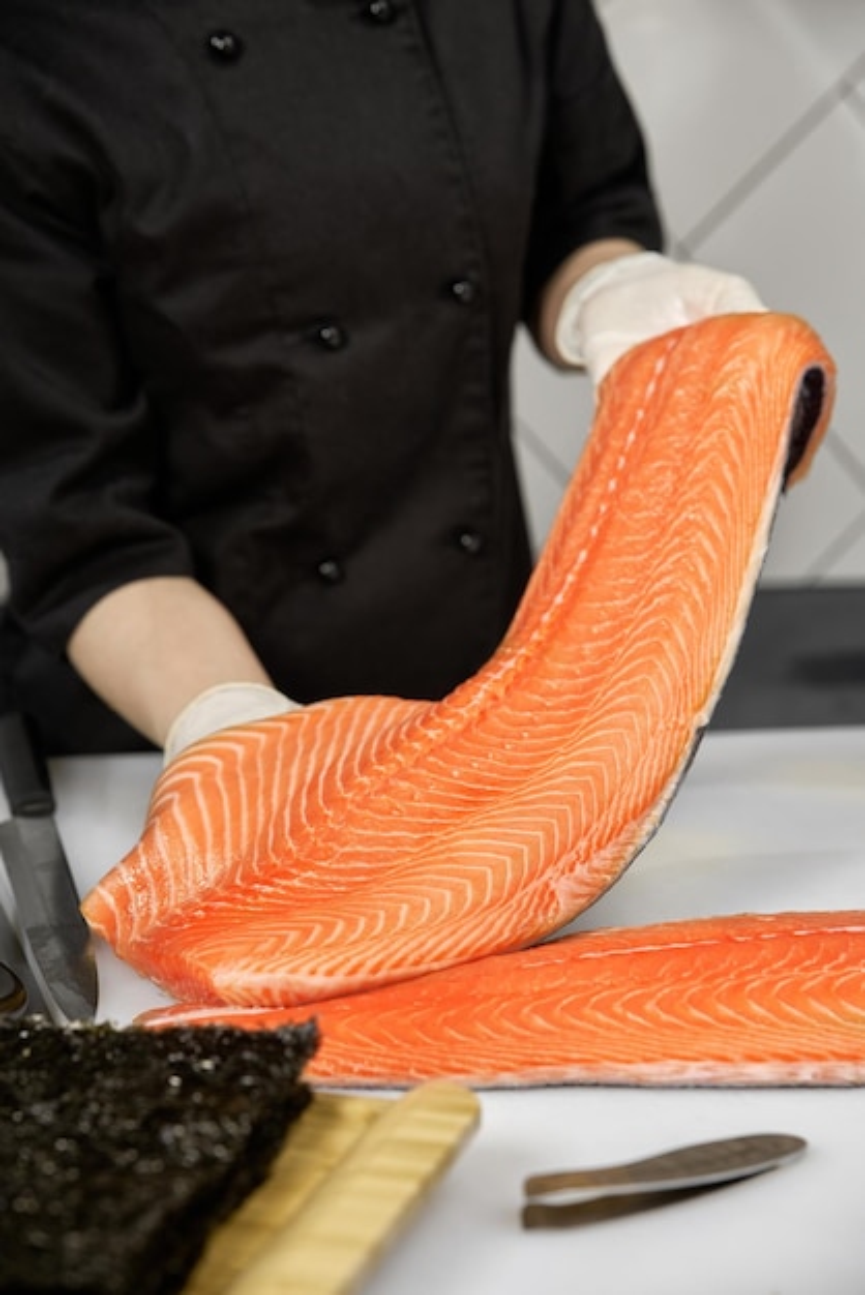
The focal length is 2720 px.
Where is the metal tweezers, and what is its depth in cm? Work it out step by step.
Pixel: (650, 1180)
Endpoints: (522, 1211), (806, 1142)
Size in the image = sqrt((806 - 522)^2 + (1211 - 1142)^2) = 292 px
Actual size ≈ 12.5 cm
Distance = focal length * actual size / size in the image = 2720 * 12.5 / 292 = 116.4 cm
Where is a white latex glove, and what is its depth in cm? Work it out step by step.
Pixel: (642, 307)
Endpoints: (555, 332), (746, 280)
Size in the image = sqrt((746 - 555)^2 + (332 - 280)^2) = 198 px
Actual size ≈ 12.0 cm
Distance = focal length * actual size / size in the image = 2720 * 12.0 / 198 = 164.8 cm
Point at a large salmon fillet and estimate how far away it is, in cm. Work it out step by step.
Pixel: (514, 737)
Endpoints: (179, 998), (830, 389)
Size in the image = sqrt((830 - 179)^2 + (998 - 389)^2) = 891 px
Actual size ≈ 46.1 cm
Distance = focal length * actual size / size in the image = 2720 * 46.1 / 891 = 140.7 cm
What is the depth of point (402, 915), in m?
1.331
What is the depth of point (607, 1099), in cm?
125.5
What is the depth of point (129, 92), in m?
1.593
